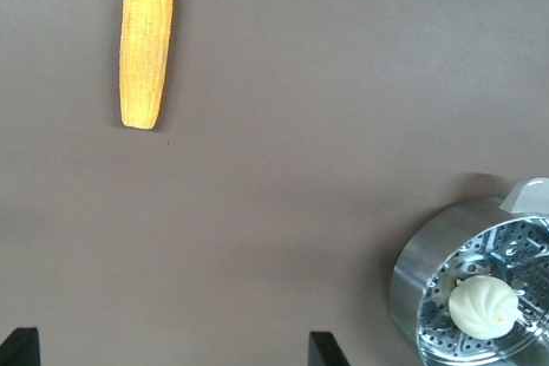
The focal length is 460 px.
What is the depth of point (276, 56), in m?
0.514
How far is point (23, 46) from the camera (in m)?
0.500
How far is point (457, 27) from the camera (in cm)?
51.5
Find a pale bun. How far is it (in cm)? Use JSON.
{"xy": [488, 306], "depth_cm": 55.4}
